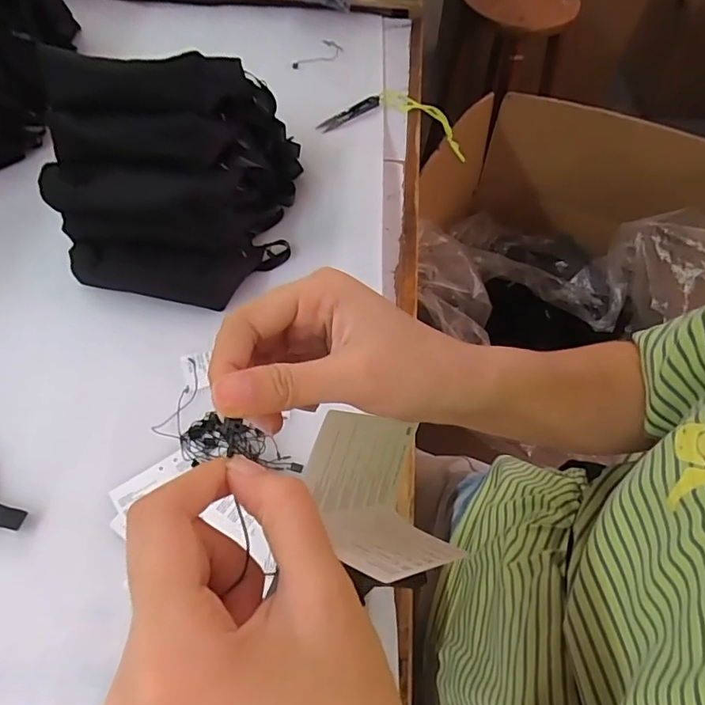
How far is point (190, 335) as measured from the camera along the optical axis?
1.686 ft

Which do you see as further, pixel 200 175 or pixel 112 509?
pixel 200 175

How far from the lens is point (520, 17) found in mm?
1127

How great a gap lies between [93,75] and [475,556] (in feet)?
1.756

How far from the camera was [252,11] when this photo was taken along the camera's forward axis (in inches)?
30.98

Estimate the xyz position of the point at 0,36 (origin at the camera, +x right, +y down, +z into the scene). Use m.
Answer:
(-0.418, -0.378, 0.630)

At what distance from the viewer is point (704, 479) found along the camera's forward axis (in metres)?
0.226

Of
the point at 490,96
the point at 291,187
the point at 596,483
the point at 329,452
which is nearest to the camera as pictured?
the point at 329,452

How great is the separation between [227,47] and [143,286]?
50.7cm

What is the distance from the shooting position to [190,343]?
509 mm

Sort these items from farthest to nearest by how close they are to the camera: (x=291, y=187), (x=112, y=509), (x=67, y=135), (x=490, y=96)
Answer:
(x=490, y=96) → (x=291, y=187) → (x=67, y=135) → (x=112, y=509)

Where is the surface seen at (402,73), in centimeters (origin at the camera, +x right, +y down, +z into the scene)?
(7.9, -42.4, 76.3)

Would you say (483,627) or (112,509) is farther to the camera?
(112,509)

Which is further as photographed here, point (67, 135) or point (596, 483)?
point (67, 135)

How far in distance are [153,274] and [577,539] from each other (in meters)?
0.446

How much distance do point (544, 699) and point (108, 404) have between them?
0.421 meters

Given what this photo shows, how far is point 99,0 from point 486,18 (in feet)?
2.591

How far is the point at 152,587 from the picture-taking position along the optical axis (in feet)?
0.440

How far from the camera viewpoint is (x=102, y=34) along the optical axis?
2.656 ft

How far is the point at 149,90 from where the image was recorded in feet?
1.487

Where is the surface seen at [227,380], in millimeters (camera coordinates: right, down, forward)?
(-45, 10, 186)

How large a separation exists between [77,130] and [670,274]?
923 millimetres

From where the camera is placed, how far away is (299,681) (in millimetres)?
134
